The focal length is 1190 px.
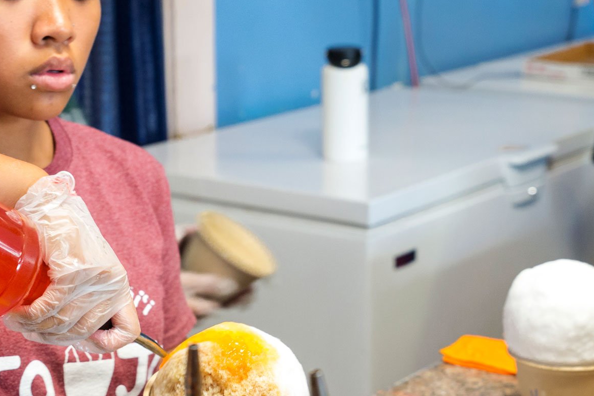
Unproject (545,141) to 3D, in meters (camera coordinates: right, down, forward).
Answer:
(0.61, -0.14, 2.96)

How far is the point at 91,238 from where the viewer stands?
1001 millimetres

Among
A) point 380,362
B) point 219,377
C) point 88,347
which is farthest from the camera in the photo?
point 380,362

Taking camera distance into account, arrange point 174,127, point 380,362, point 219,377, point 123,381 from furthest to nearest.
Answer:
point 174,127 → point 380,362 → point 123,381 → point 219,377

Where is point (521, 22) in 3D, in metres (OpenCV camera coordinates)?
(0.82, -0.64, 4.42)

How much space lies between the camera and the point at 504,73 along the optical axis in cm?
393

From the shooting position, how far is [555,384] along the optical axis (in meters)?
1.38

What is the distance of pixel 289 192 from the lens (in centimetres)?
250

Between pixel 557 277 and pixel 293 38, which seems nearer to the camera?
pixel 557 277

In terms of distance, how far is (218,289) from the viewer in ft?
5.23

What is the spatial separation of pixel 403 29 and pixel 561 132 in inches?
33.7

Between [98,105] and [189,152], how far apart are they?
255 mm

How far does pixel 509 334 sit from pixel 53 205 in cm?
64

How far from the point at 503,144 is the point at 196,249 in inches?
56.7

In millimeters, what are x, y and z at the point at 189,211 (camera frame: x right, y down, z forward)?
(-240, 31, 2650)

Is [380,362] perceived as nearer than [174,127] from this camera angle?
Yes

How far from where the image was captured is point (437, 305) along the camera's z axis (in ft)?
8.78

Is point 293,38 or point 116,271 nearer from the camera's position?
point 116,271

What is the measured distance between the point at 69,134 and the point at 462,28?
9.11ft

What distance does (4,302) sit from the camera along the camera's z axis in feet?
3.12

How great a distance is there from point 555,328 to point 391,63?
2.45m

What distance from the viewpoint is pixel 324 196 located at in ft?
8.06

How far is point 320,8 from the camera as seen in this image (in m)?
3.42
